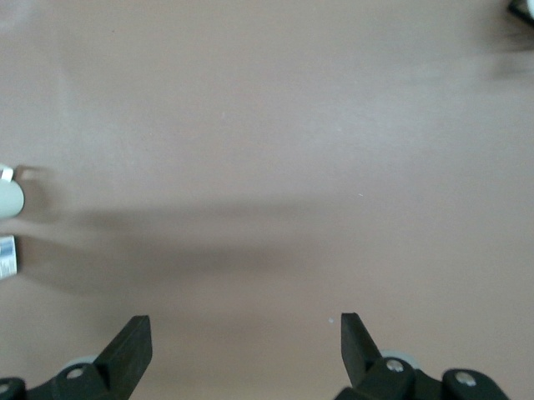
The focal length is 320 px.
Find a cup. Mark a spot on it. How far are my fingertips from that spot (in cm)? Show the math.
Where the fingertips would meet: pixel (247, 318), depth ≈ 16.4 cm
Cup: pixel (12, 196), depth ≈ 59.7 cm
Forward = object depth - fingertip depth = 59.7 - 16.4 = 43.3 cm
Right of the fingertips ≈ -46.9 cm
Down from the fingertips ≈ -6.9 cm
Distance = sqrt(forward^2 + right^2 + down^2) = sqrt(43.3^2 + (-46.9)^2 + (-6.9)^2) = 64.2 cm
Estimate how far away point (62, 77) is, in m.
0.585
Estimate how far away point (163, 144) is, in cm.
57.3
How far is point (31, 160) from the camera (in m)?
0.615
